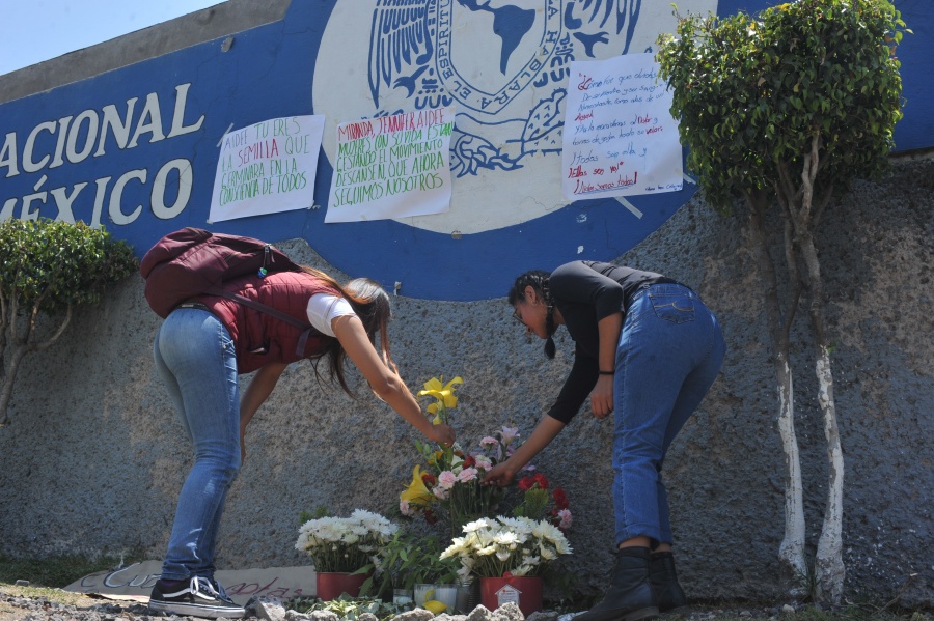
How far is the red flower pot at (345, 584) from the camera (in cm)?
395.9
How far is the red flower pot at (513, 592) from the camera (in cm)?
356.2
